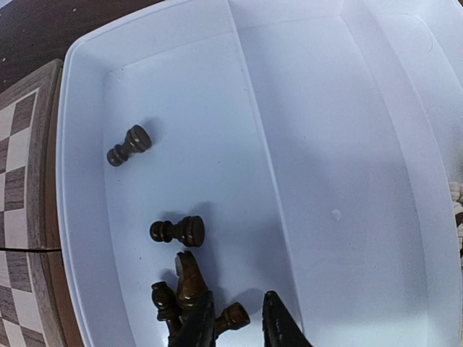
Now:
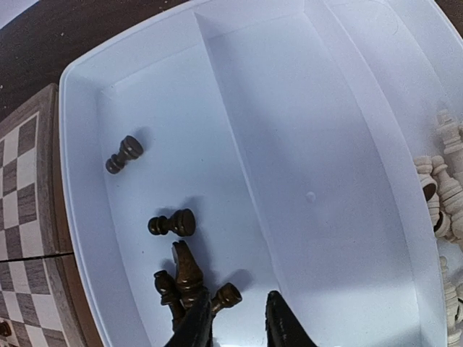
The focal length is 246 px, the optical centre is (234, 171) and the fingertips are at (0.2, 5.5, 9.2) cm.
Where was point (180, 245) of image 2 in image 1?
[186, 257]
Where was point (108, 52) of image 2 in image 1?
[123, 30]
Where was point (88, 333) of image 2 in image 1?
[70, 340]
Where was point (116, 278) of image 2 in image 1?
[108, 285]
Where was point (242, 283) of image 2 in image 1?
[253, 305]
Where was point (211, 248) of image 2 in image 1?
[221, 262]
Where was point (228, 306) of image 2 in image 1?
[234, 328]
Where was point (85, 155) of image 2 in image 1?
[84, 141]
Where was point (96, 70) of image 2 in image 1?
[107, 49]
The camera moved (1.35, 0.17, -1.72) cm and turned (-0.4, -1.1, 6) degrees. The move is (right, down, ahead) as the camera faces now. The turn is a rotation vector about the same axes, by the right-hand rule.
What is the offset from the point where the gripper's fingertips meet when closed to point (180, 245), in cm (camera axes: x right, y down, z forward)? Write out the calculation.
Same point in image 1: (186, 257)
Lens distortion: small
Corrected for the turn = (186, 257) rotated by (0.4, 1.1, -6) degrees = (200, 259)
Disparity in x = 200 - 180 = 20 px
Pixels from centre = 200 - 234 = -34 px
Depth = (focal length * move right - pixels from centre * move ahead) / disparity = (246 * 1.35 - (-34) * (-1.72)) / 20 = (332.1 - 58.48) / 20 = 273.62 / 20 = 13.7 cm
Right of the camera ~ -3.2 cm
Down from the camera ~ 4.3 cm
Offset = (right, down, depth) - fingertips = (-3.2, 4.3, 13.7) - (0.2, 5.5, 9.2) = (-3.4, -1.2, 4.5) cm
Between the fingers? no
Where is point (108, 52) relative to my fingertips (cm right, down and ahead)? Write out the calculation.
Same point in image 1: (123, 30)
Lens distortion: too large to triangulate
Depth ~ 14.1 cm
Right of the camera ~ -8.7 cm
Down from the camera ~ -8.2 cm
Offset = (right, down, depth) - fingertips = (-8.7, -8.2, 14.1) - (0.2, 5.5, 9.2) = (-8.9, -13.7, 4.9) cm
Between the fingers? no
